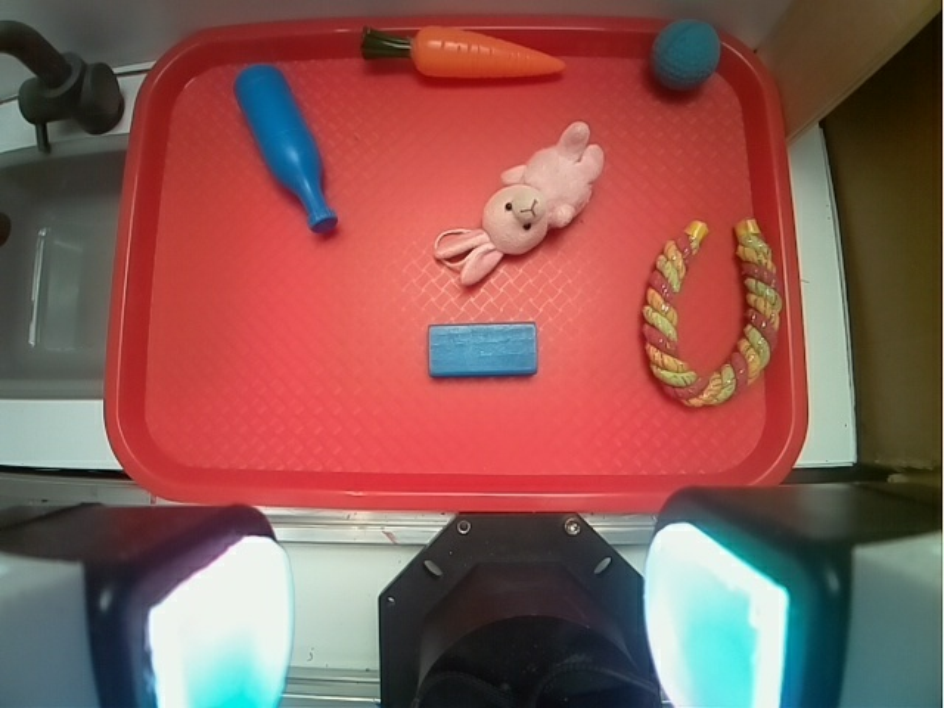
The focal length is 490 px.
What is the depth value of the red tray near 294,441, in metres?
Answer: 0.297 m
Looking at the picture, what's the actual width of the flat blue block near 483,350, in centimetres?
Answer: 3.1 cm
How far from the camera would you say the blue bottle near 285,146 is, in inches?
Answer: 11.5 in
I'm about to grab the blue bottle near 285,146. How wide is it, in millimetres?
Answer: 34 mm
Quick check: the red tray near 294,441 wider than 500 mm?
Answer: Nope
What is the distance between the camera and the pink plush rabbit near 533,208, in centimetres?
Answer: 27.6 cm
